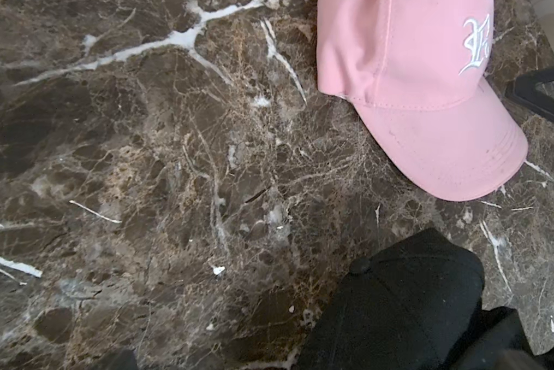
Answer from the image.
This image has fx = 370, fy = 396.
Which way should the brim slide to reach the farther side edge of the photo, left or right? left
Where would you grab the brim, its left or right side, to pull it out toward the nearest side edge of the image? right
